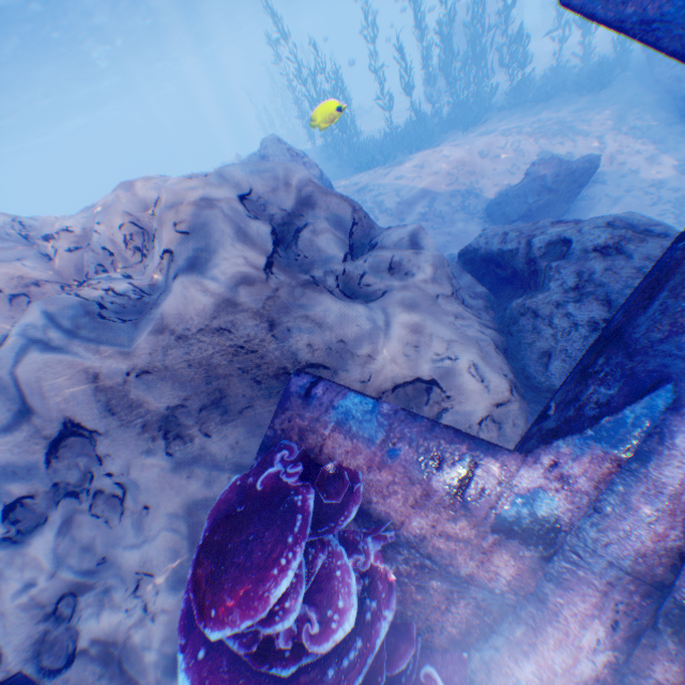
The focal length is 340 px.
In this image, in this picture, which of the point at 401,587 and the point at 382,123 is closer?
the point at 401,587

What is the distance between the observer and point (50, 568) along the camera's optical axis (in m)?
3.50

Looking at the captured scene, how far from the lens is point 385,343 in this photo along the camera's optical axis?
157 inches

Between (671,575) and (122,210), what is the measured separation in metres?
7.06

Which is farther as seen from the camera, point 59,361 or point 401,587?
point 59,361

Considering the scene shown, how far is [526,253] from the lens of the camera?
16.1 ft

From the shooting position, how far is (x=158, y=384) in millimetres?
3852

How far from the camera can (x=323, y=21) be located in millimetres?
68562

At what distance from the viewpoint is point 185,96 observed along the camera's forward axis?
74.0m

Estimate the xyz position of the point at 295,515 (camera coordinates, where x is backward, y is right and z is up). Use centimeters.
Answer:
(-227, -31, -115)

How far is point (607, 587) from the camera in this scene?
6.71 feet

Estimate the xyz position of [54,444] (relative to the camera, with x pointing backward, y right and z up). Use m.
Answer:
(-3.65, -3.07, -1.09)

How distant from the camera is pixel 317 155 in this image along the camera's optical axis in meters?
21.8

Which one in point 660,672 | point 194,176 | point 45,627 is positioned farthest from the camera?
point 194,176

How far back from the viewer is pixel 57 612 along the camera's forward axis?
342cm

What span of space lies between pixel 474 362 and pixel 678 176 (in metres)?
11.8

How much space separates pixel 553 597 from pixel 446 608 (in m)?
0.72

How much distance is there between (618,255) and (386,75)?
88174 millimetres

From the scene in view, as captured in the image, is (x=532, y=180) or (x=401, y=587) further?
(x=532, y=180)

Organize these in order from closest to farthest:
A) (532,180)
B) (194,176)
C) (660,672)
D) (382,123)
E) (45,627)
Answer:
(660,672) < (45,627) < (194,176) < (532,180) < (382,123)

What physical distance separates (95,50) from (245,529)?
39402mm

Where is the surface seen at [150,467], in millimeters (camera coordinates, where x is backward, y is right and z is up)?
(-3621, -2031, -1318)

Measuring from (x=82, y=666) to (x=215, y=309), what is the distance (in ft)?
11.8
